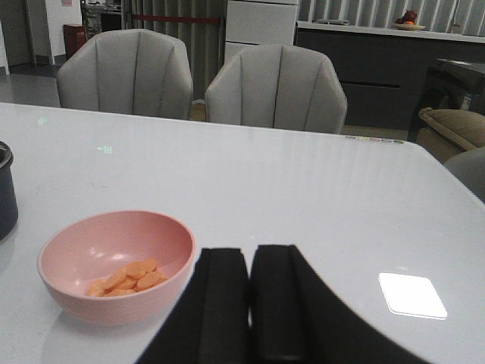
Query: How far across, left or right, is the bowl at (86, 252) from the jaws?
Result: From here, 15.0 cm left.
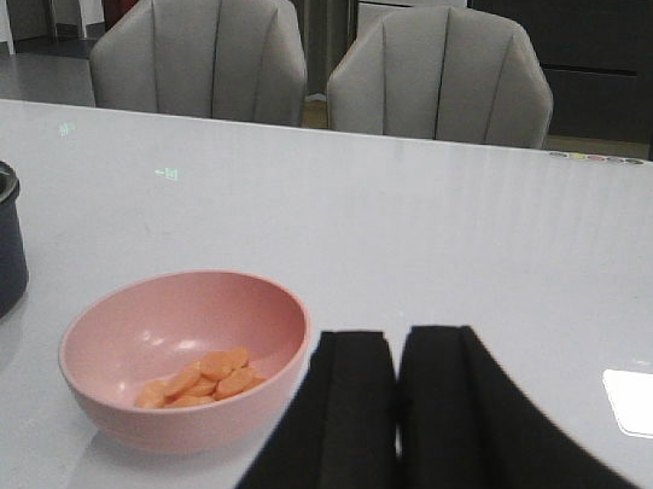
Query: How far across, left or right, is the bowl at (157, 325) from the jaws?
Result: From here, 14.3 cm left.
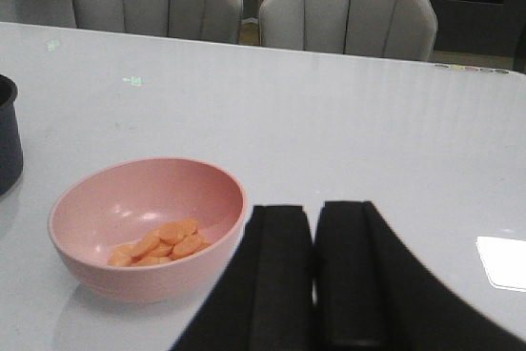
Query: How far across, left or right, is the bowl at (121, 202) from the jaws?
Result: From here, 14.9 cm left.
